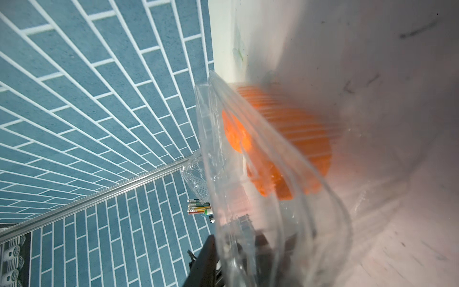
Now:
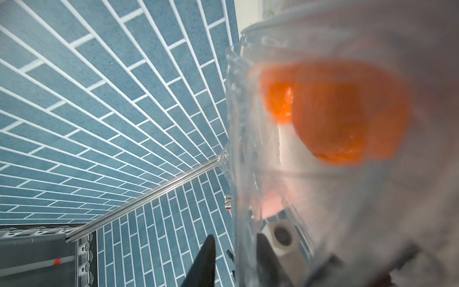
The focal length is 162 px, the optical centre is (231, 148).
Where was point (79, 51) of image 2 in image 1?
[33, 39]
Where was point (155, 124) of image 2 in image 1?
[118, 122]
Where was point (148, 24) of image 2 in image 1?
[120, 26]
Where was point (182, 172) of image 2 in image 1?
[145, 171]
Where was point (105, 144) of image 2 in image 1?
[55, 138]
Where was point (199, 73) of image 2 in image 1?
[172, 79]
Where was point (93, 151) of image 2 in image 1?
[38, 144]
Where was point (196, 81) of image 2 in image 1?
[168, 86]
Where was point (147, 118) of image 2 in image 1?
[109, 116]
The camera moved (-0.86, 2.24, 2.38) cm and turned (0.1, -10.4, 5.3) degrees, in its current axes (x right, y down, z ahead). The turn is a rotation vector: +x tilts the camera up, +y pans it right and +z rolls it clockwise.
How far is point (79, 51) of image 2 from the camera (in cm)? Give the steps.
Same point in image 1: (33, 39)
Lens distortion: small, but non-square pixels can throw off triangulation
Depth by eye ≈ 24.8 cm
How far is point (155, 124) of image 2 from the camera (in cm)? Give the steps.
Same point in image 1: (118, 122)
Lens distortion: small
With the camera's turn undone = (118, 122) rotated by (-0.1, 10.4, -5.3) degrees = (156, 133)
Shift in y = 133 - 124 = 9 px, too small to triangulate
Depth by eye ≈ 43.4 cm
